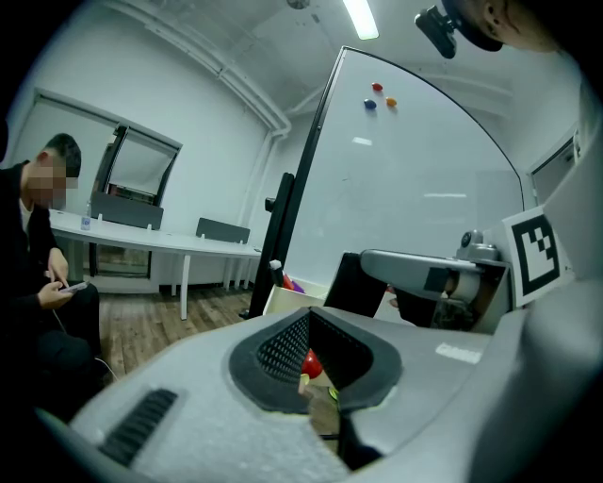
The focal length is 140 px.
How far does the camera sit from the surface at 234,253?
about 1.49 meters

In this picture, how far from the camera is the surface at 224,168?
about 1.71 meters

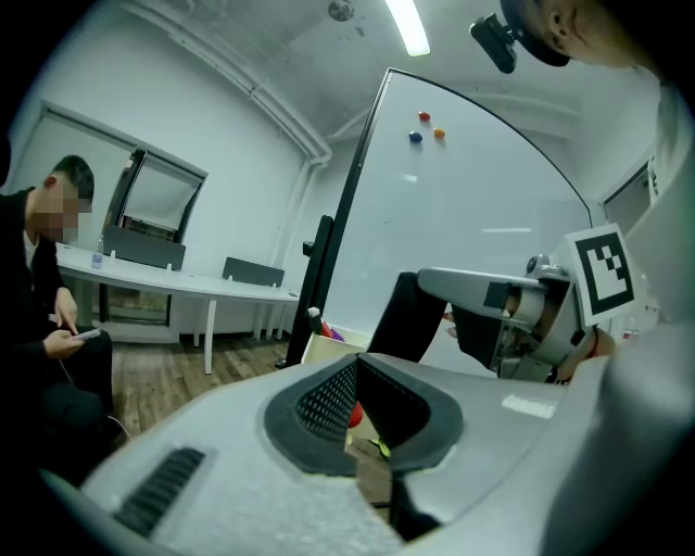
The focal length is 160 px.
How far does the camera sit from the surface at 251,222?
about 1.77 meters

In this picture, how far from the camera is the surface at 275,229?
about 2.07 meters

